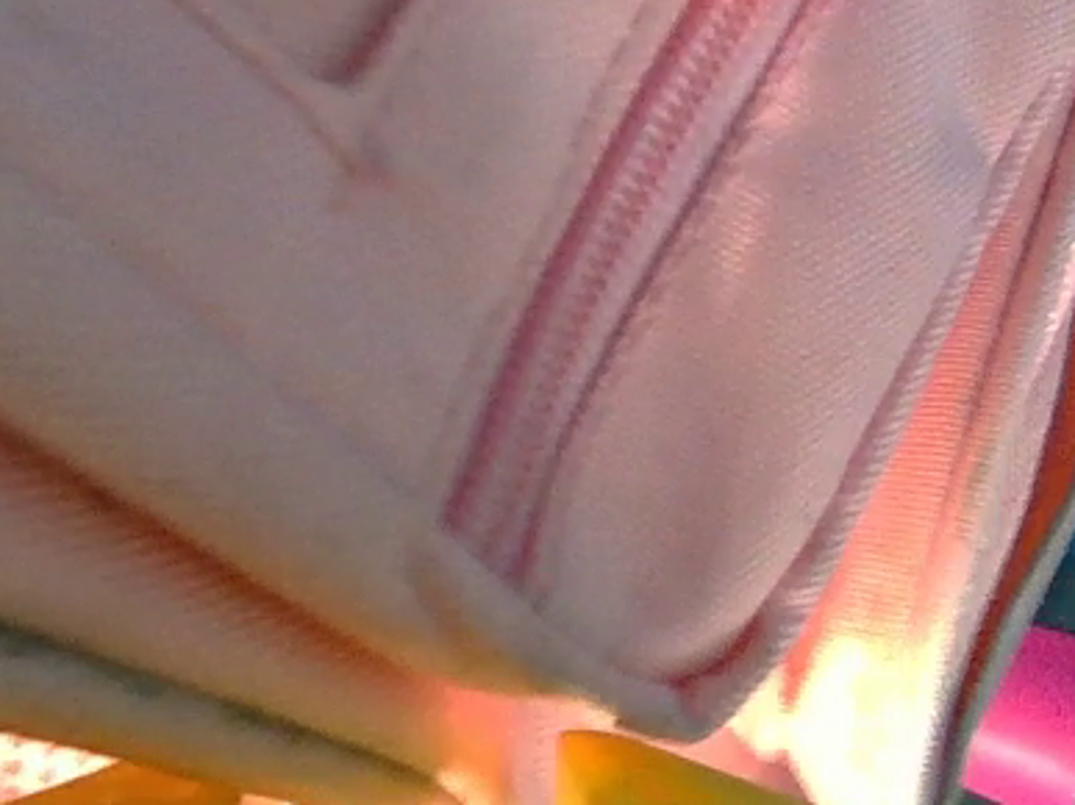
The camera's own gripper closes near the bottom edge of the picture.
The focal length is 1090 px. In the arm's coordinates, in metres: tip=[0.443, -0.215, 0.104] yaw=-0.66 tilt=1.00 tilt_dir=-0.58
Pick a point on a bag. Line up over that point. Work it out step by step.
Bag: pixel (345, 145)
Going straight down, the gripper lands at: (414, 789)
Error right in the picture ≈ -0.004 m
Error up in the picture ≈ 0.055 m
Picture right, in the arm's axes = (cos(yaw), sin(yaw)) = (cos(-0.66), sin(-0.66)) = (0.790, -0.613)
Picture up, in the arm's axes = (-sin(yaw), cos(yaw)) = (0.613, 0.790)
Move = error right × picture right + error up × picture up = -0.004 × (0.790, -0.613) + 0.055 × (0.613, 0.790) = (0.031, 0.046) m
Goal = tip + move = (0.443, -0.215) + (0.031, 0.046) = (0.474, -0.169) m
Length of the move = √(0.031² + 0.046²) = 0.055 m
Lined up before moving (within 0.02 m)? 0.055 ≥ 0.02, so no
